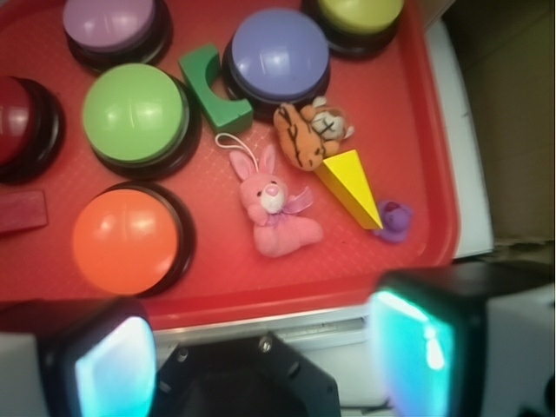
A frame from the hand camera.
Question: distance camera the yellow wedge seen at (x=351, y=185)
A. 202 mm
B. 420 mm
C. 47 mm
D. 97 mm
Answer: A.

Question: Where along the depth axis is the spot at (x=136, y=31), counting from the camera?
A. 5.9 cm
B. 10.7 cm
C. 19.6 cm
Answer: C.

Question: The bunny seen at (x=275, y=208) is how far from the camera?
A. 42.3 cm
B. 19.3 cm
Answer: B.

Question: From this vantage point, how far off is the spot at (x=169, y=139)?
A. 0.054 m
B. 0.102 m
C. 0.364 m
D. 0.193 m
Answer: D.

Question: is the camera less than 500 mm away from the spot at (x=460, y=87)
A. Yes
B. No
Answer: A.

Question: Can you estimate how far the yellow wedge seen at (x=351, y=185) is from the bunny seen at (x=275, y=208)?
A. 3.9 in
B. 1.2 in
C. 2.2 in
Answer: C.

